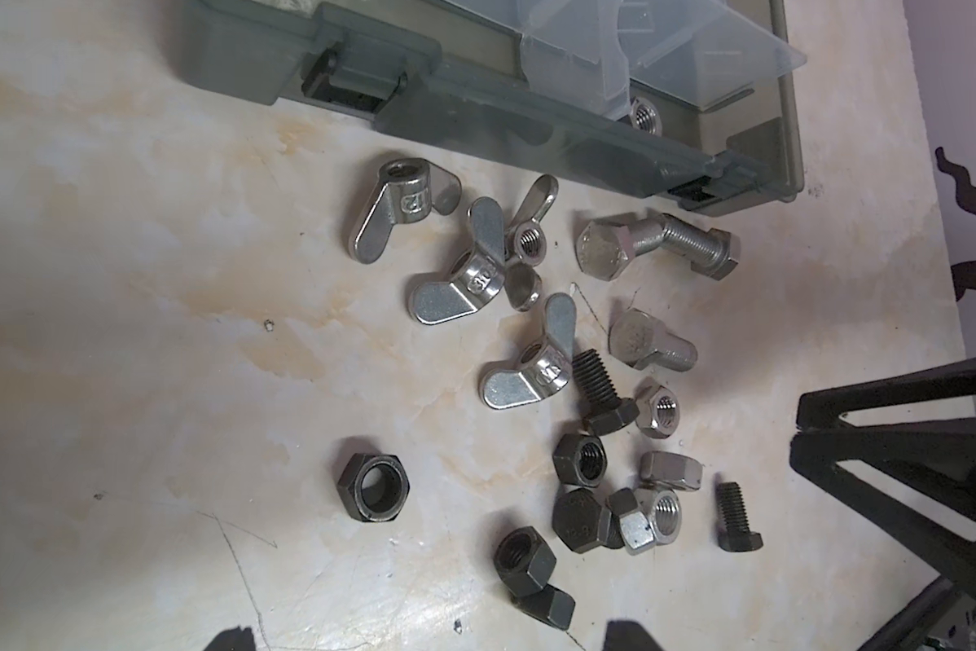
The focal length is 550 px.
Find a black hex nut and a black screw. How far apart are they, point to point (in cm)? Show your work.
Black hex nut: pixel (582, 518), depth ≈ 21.9 cm
Black screw: pixel (740, 538), depth ≈ 27.9 cm
Difference across the image ≈ 10.2 cm
Depth difference = 27.9 − 21.9 = 6.0 cm
Distance = √(difference across the image² + depth difference²) = √(10.2² + 6.0²) = 11.8 cm
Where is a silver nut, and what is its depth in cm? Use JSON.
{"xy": [658, 402], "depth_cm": 26.1}
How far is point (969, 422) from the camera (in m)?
0.183
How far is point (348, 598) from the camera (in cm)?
18.0
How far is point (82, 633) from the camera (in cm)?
14.2
